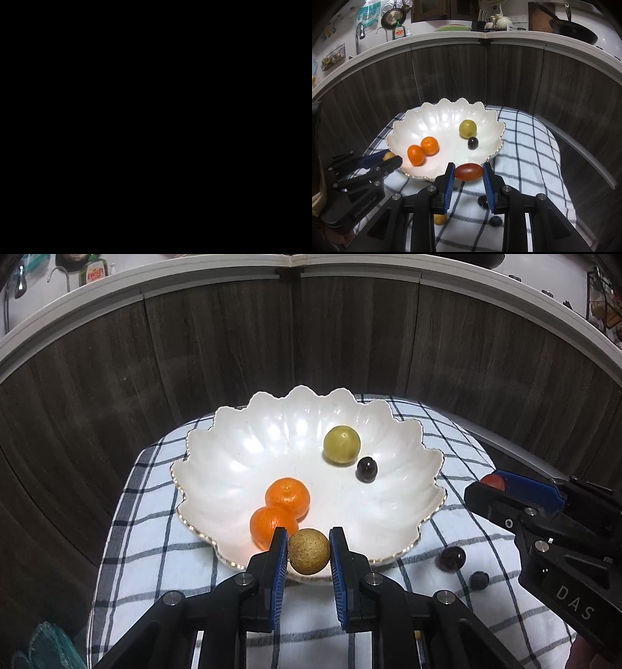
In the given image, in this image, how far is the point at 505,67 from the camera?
0.544 meters

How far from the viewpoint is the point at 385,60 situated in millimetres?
367

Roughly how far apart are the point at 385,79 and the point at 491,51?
0.588 meters

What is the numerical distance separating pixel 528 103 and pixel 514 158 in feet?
1.239

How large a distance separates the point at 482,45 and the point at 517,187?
2.392 feet

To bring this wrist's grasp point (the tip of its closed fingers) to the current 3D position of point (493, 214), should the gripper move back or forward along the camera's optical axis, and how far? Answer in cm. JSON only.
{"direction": "forward", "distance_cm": 4.1}

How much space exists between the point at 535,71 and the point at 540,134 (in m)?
0.300

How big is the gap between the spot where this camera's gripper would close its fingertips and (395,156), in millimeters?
105

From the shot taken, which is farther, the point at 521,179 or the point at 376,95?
the point at 376,95

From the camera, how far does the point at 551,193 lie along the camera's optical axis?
0.175m

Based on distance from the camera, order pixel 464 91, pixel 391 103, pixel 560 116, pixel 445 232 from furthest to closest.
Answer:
pixel 464 91 > pixel 391 103 > pixel 560 116 > pixel 445 232

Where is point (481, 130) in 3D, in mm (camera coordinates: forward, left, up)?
(322, -34, 8)

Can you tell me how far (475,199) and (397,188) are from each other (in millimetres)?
170

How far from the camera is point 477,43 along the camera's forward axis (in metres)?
0.545

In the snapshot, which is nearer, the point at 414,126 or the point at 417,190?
the point at 417,190

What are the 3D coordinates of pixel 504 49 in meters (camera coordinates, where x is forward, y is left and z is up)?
(0.485, -0.186, 0.436)

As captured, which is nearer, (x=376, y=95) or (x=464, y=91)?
(x=376, y=95)

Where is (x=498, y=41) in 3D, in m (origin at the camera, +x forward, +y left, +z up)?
(0.493, -0.158, 0.501)

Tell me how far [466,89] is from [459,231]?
697 millimetres

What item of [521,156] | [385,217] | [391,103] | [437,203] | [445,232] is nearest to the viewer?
[385,217]

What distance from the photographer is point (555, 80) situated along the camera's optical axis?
34.3 centimetres

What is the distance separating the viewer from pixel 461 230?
15.0cm

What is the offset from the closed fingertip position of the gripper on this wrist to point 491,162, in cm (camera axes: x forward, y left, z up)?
(13.2, -5.0, -2.9)

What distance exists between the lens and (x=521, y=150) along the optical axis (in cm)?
27.9

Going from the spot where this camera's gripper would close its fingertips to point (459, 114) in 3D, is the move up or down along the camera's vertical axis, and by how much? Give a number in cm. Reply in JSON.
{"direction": "up", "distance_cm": 9.4}

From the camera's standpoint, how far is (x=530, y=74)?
0.440 metres

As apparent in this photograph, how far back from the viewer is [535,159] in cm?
25.2
